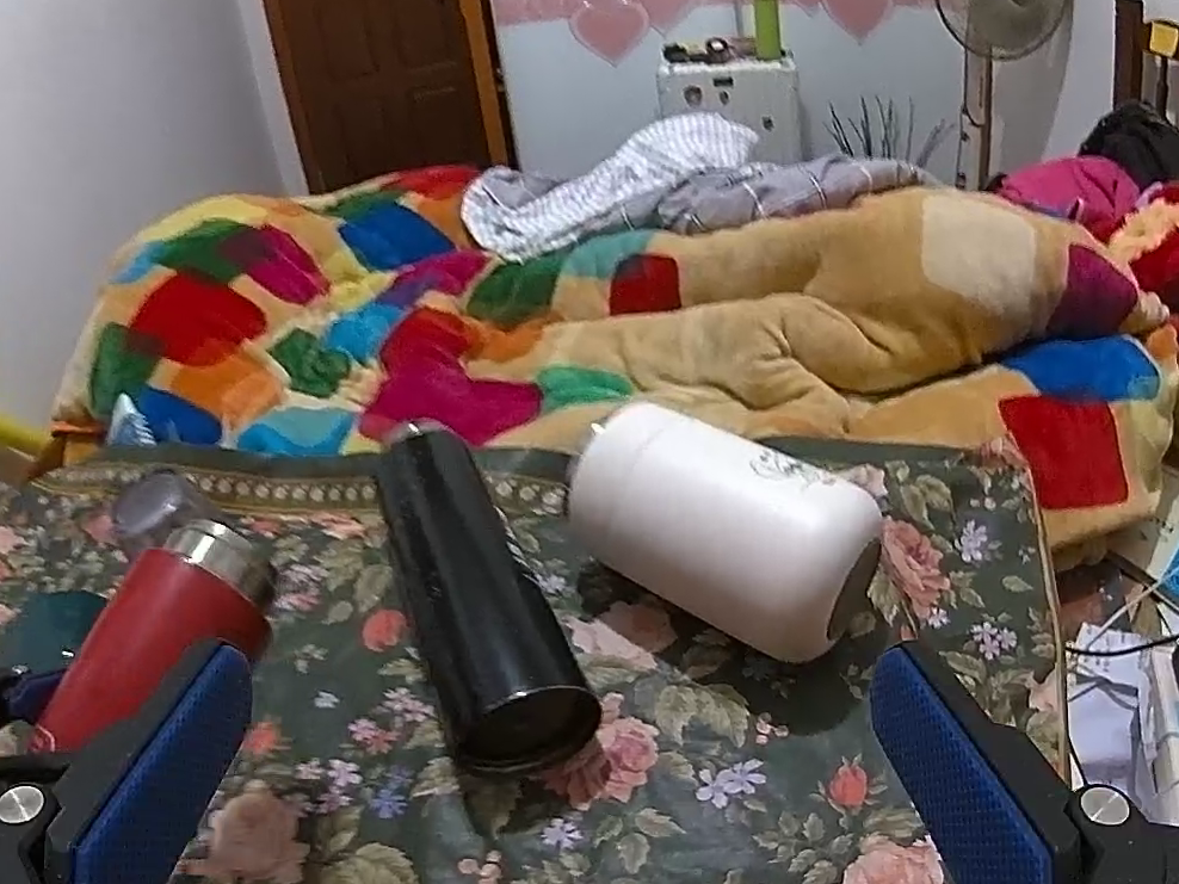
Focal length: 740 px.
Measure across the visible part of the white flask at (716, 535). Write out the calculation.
Physical span ≈ 7.9 cm
Edge pixels: (687, 613), (753, 441)
Span in the image = √((753 - 687)² + (613 - 441)²) = 184 px
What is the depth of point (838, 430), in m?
0.567
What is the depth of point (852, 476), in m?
0.430
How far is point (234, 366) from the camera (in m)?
0.737
